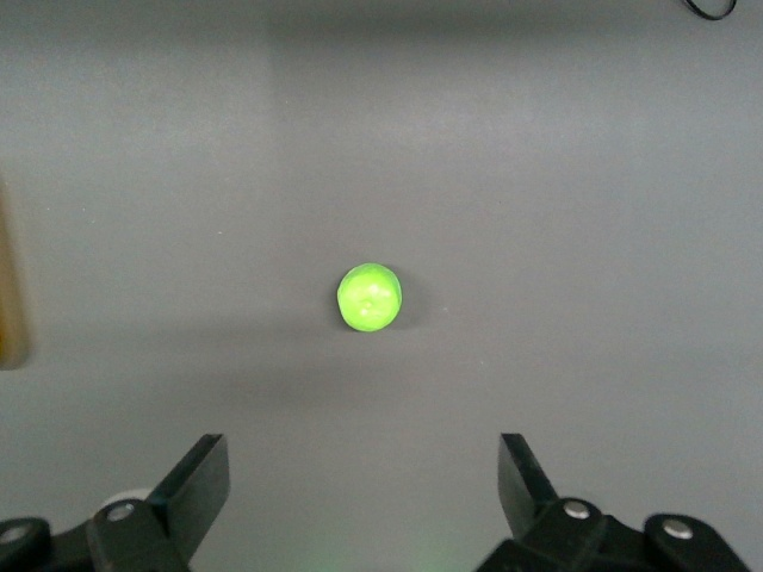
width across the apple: 0.07 meters
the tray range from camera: 0.58 meters
